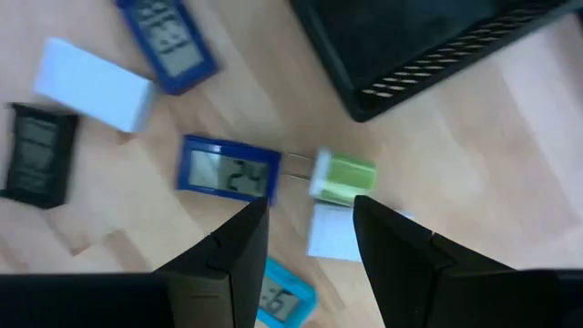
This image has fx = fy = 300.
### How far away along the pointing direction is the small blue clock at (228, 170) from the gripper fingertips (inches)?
3.1 in

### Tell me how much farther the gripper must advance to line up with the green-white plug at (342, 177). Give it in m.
0.064 m

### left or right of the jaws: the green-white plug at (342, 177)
right

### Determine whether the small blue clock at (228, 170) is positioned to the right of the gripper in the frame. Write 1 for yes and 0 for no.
0

